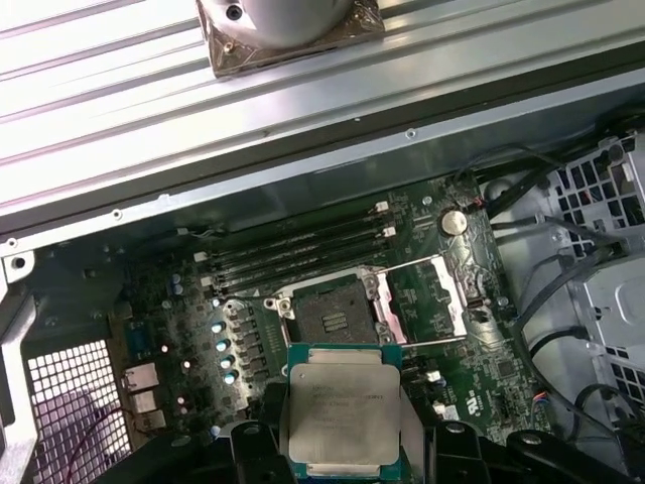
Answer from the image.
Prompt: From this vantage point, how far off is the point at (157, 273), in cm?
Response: 32.8

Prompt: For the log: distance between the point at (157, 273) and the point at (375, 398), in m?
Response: 0.236

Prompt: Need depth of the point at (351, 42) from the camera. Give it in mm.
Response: 359

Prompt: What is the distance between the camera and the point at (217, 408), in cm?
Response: 31.8

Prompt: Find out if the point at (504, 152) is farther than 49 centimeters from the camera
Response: no

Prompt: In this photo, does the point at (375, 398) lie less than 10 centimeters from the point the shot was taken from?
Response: no

